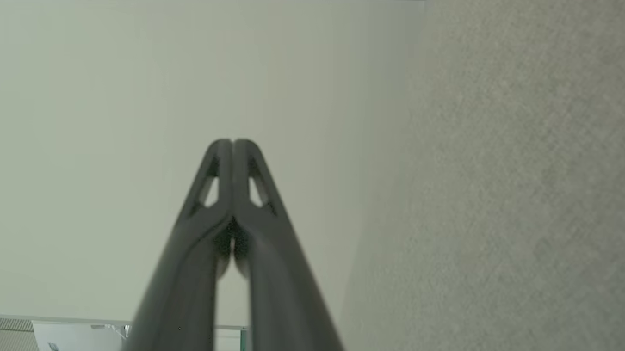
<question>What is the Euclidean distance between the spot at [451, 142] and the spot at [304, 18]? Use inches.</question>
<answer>17.1 in</answer>
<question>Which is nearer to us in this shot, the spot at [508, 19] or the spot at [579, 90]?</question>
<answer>the spot at [579, 90]</answer>
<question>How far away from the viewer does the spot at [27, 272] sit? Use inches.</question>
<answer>41.5 in</answer>
